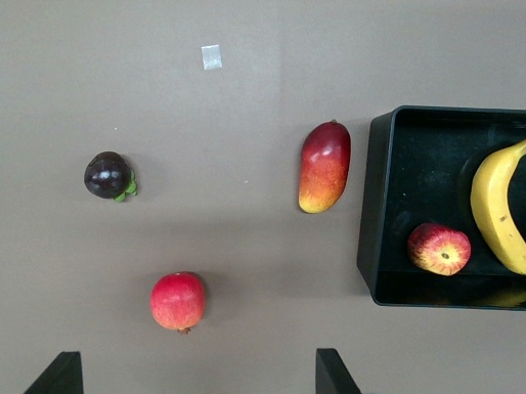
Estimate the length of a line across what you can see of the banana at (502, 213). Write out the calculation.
Actual span: about 16.3 cm
Edges: (502, 264), (503, 148)
Span in the image = sqrt((503 - 502)^2 + (264 - 148)^2) = 116 px
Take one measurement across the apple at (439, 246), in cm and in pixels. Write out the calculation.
Actual span: about 6.1 cm
Edges: (430, 271), (446, 227)
Span in the image = sqrt((446 - 430)^2 + (271 - 227)^2) = 47 px
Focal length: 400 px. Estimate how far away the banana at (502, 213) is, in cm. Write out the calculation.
Distance = focal length * actual span / span in the image = 400 * 16.3 / 116 = 56.2 cm
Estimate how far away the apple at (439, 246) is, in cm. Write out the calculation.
Distance = focal length * actual span / span in the image = 400 * 6.1 / 47 = 51.9 cm
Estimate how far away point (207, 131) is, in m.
0.548
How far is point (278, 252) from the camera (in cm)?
58.1
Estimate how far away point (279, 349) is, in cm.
61.3
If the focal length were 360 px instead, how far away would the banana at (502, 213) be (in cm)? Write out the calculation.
Distance = focal length * actual span / span in the image = 360 * 16.3 / 116 = 50.6 cm
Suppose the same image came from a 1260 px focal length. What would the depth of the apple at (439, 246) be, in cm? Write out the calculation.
Distance = focal length * actual span / span in the image = 1260 * 6.1 / 47 = 163.5 cm
